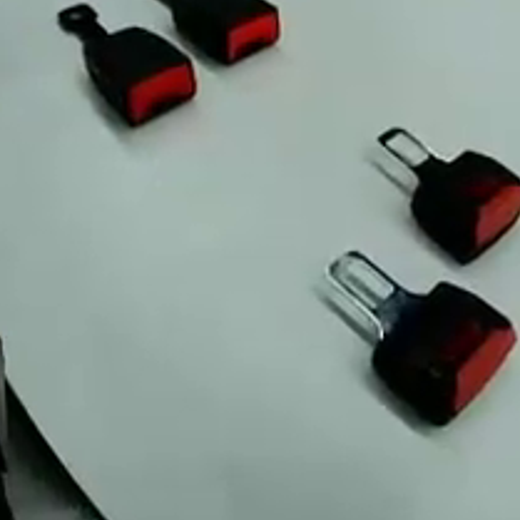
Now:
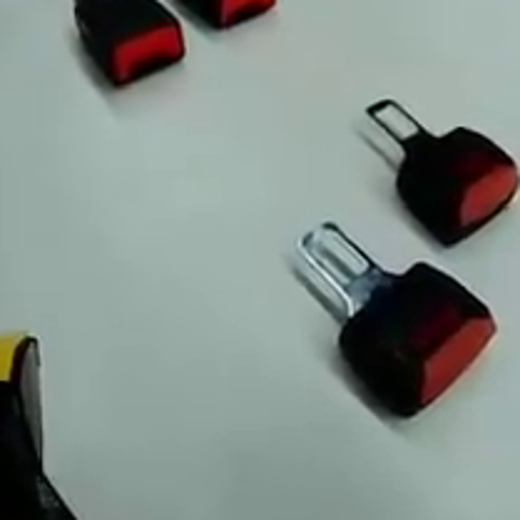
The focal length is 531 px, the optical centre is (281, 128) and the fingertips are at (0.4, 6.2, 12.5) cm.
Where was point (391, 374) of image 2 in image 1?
[425, 388]
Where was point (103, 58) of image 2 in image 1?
[117, 99]
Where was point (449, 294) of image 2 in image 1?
[472, 310]
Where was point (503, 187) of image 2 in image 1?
[513, 205]
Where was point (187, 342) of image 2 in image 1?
[225, 372]
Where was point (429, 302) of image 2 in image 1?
[454, 318]
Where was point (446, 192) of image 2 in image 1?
[462, 215]
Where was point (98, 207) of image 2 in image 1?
[123, 248]
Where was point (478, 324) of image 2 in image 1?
[501, 335]
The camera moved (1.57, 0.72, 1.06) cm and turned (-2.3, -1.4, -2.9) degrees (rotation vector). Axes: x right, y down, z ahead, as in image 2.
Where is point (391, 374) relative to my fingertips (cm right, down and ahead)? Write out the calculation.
Same point in image 1: (425, 388)
Lens distortion: too large to triangulate
Estimated depth ≈ 18.4 cm
Right of the camera ≈ 4.2 cm
Down from the camera ≈ 9.4 cm
From the fingertips = (right, down, depth) - fingertips = (4.2, 9.4, 18.4) - (0.4, 6.2, 12.5) = (3.8, 3.2, 5.9) cm
Would the fingertips close on that exact spot? no
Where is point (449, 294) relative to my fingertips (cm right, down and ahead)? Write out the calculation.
Same point in image 1: (472, 310)
Lens distortion: too large to triangulate
Estimated depth ≈ 19.8 cm
Right of the camera ≈ 6.7 cm
Down from the camera ≈ 6.6 cm
From the fingertips = (right, down, depth) - fingertips = (6.7, 6.6, 19.8) - (0.4, 6.2, 12.5) = (6.3, 0.4, 7.3) cm
Would the fingertips close on that exact spot? no
